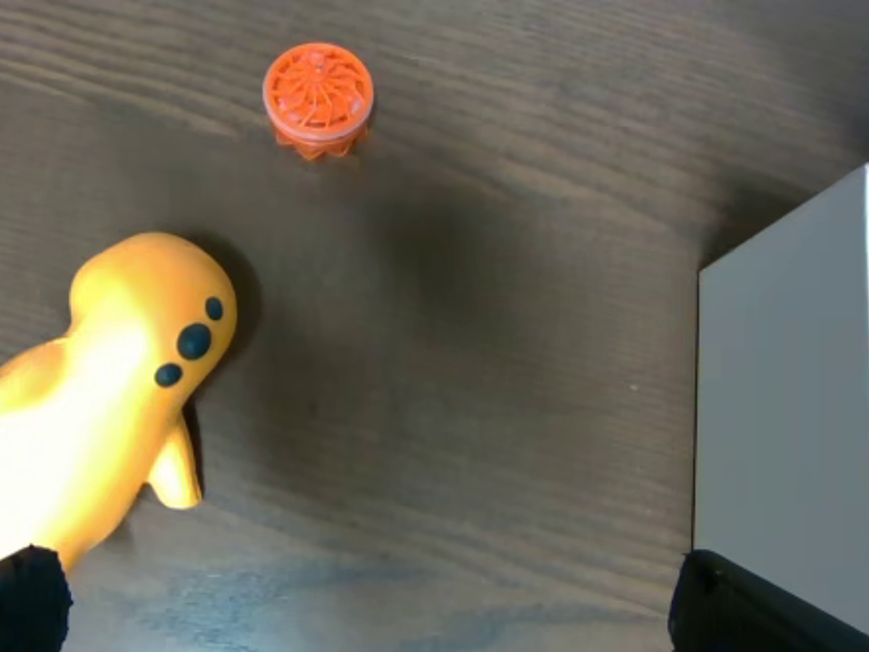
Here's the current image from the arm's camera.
Which side of the yellow figure toy at pixel (99, 404) is its far side from the gripper, right or left, as the camera sees it? Left
Suppose a pointer is wrongly resting on the small orange toy at pixel (315, 97) instead of the yellow figure toy at pixel (99, 404). To fix it, should it slide right or left in the picture? Left
